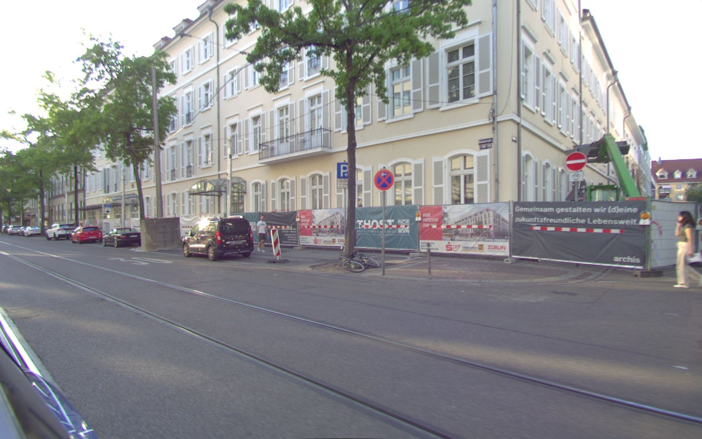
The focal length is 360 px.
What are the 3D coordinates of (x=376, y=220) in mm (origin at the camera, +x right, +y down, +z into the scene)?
(1332, 99, 15640)

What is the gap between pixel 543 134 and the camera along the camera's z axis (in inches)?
605

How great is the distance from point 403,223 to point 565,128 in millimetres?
10857

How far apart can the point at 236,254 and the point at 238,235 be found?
0.79 m

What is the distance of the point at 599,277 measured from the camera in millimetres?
9596

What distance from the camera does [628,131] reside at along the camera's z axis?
46288 millimetres

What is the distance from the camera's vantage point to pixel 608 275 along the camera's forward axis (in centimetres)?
978

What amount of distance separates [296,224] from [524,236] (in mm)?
11055

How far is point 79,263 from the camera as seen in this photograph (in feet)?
46.4

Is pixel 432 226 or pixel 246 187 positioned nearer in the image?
pixel 432 226

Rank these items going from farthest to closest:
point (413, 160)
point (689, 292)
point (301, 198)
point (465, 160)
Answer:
point (301, 198) → point (413, 160) → point (465, 160) → point (689, 292)

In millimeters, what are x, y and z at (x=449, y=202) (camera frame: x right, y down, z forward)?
(4066, -587, 14263)

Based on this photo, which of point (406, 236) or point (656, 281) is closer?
point (656, 281)

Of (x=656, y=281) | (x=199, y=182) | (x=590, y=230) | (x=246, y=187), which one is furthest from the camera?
(x=199, y=182)

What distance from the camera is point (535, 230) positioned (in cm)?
1145

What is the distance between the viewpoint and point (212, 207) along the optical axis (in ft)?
86.0

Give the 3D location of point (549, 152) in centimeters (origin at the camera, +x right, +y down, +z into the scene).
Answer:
(920, -286, 1643)

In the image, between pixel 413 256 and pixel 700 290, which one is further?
pixel 413 256

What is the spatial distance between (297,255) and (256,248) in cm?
335

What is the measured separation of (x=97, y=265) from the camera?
1339 centimetres

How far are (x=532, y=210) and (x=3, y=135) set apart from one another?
191ft

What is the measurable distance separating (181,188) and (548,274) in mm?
27690

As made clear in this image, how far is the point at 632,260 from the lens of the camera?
32.4ft
